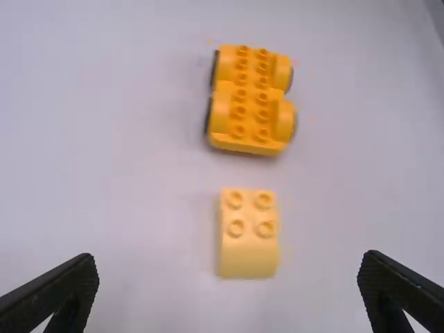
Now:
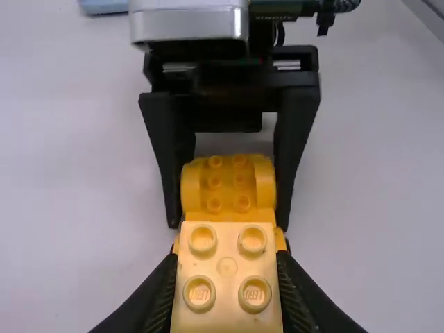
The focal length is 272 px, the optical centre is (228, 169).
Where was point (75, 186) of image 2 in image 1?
[107, 51]
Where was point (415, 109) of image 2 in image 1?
[393, 51]
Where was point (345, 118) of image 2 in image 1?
[339, 45]
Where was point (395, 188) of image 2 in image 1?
[366, 102]
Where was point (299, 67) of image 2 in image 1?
out of view
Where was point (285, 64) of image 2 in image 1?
out of view
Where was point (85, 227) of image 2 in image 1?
[120, 85]
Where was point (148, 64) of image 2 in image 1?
moved
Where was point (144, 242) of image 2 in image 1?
[173, 103]
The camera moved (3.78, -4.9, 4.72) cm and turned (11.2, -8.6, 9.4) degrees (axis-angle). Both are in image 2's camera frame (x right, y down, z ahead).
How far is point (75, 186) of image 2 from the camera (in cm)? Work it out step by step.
Same point in image 1: (107, 51)
Lens distortion: small
Corrected for the turn = (107, 51) rotated by (-11.2, 8.6, -9.4) degrees = (147, 130)
Shift in x = 147 - 75 = 72 px
Pixels from centre = 147 - 228 = -81 px
Depth = (focal length * move right - pixels from centre * move ahead) / shift = (272 * 3.78 - (-81) * 4.72) / 72 = (1028.16 - (-382.32)) / 72 = 1410.48 / 72 = 19.6 cm
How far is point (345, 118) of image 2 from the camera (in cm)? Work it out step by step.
Same point in image 1: (339, 45)
Lens distortion: small
Corrected for the turn = (339, 45) rotated by (-11.2, 8.6, -9.4) degrees = (361, 79)
Shift in y = 79 - 118 = -39 px
Pixels from centre = 79 - 169 = -90 px
Depth = (focal length * move down - pixels from centre * move ahead) / shift = (272 * (-4.9) - (-90) * 4.72) / (-39) = (-1332.8 - (-424.8)) / (-39) = -908 / (-39) = 23.3 cm
